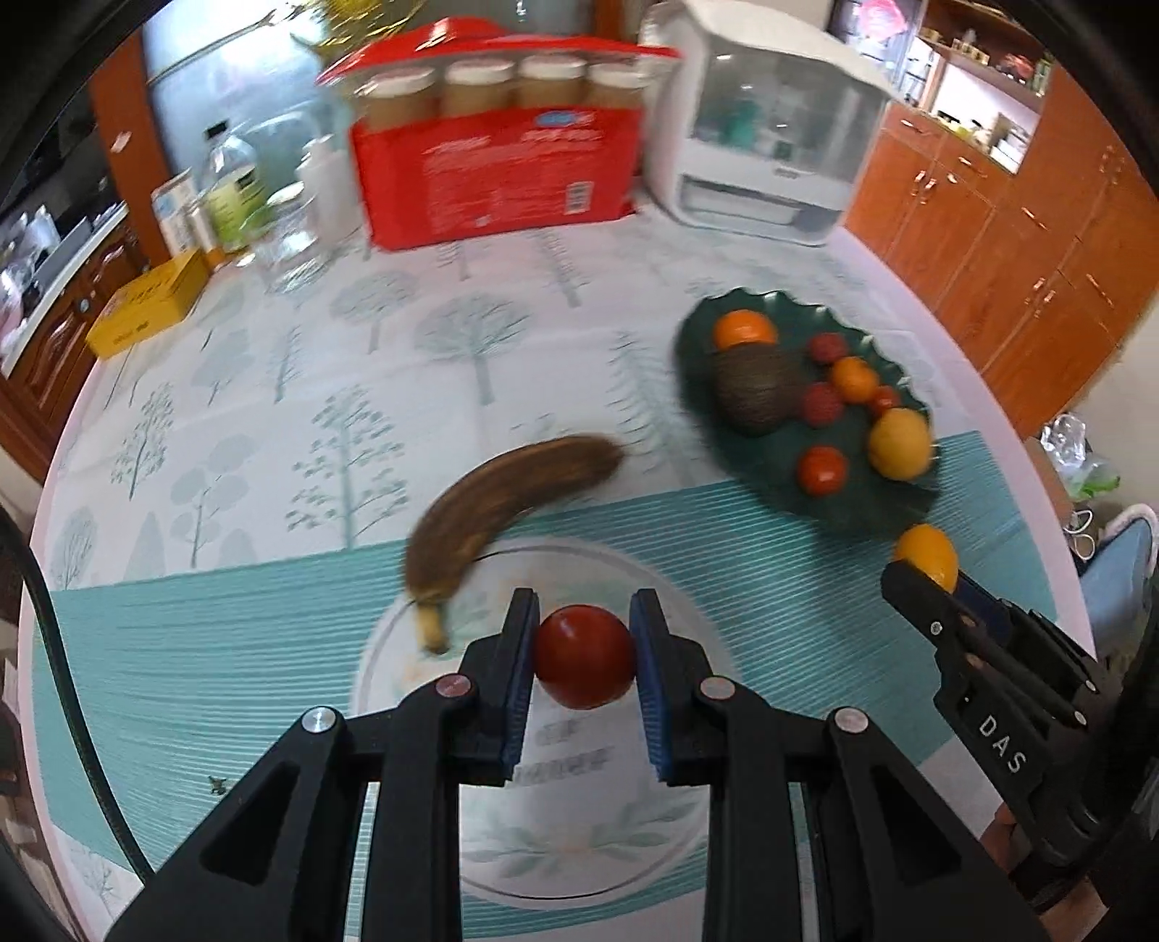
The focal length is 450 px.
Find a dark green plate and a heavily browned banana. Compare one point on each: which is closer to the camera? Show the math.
Dark green plate: pixel (871, 505), depth: about 26.3 cm
Heavily browned banana: pixel (525, 479), depth: about 22.9 cm
Comparison: 22.9 < 26.3
Closer: heavily browned banana
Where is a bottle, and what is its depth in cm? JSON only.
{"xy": [324, 171], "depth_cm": 32.3}
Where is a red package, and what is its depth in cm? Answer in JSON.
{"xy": [508, 168], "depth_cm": 33.2}
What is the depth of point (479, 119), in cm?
27.4
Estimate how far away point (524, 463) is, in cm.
23.1
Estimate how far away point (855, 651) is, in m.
0.222
